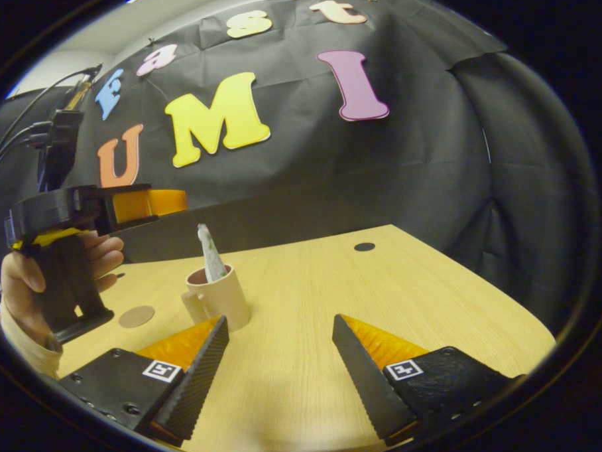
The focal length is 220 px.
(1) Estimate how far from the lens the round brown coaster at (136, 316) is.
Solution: Around 29.1 centimetres
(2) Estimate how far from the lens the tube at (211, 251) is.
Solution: Around 25.6 centimetres
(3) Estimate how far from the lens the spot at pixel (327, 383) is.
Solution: Around 15.5 centimetres
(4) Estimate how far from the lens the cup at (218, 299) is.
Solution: Around 24.8 centimetres
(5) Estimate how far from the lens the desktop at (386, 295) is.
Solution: Around 29.3 centimetres
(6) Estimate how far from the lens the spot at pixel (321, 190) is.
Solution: Around 58.1 centimetres
